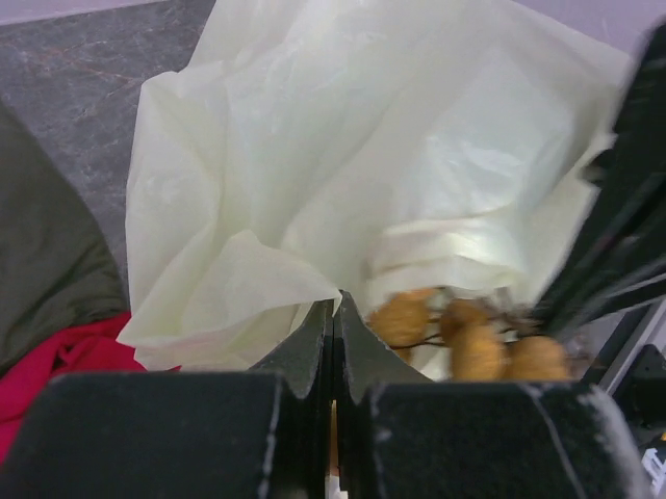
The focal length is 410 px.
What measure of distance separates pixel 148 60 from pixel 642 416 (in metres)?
0.77

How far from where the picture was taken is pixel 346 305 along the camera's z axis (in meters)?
0.13

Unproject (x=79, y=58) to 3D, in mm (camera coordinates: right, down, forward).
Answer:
(-277, -205, 430)

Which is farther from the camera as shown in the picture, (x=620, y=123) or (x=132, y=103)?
(x=132, y=103)

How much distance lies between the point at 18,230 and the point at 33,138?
0.330ft

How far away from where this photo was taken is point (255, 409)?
3.3 centimetres

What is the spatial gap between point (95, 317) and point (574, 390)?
0.38 meters

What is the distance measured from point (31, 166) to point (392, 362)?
15.80 inches

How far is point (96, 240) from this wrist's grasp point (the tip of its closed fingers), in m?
0.30

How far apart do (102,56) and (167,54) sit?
0.07m

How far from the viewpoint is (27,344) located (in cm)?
30.0

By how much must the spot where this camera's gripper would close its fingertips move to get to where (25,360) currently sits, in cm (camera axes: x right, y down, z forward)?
(-22.5, 6.1, 14.2)

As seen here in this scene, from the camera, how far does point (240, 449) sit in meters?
0.03

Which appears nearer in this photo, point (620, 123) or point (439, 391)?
point (439, 391)

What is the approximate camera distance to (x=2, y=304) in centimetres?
30.1

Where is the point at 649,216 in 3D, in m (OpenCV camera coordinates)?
(0.112, -0.012, 0.145)

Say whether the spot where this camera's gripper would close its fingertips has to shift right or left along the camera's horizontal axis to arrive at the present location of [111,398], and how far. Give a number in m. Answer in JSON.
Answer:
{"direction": "left", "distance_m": 0.017}

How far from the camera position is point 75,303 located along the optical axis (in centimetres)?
32.6

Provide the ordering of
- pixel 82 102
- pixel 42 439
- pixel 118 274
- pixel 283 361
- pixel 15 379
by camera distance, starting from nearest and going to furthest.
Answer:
pixel 42 439, pixel 283 361, pixel 15 379, pixel 118 274, pixel 82 102

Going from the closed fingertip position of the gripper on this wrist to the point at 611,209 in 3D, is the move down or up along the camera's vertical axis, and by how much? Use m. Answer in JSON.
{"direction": "up", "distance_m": 0.034}

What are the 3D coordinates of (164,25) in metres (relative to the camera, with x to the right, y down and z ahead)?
(-0.210, -0.272, 0.486)

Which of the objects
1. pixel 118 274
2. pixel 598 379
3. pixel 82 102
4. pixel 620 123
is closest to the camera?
pixel 620 123

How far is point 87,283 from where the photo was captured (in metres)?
0.34

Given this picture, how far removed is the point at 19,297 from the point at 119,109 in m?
0.22

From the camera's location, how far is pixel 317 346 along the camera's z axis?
0.312 feet

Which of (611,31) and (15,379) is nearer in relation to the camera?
(15,379)

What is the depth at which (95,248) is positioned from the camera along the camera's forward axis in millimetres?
357
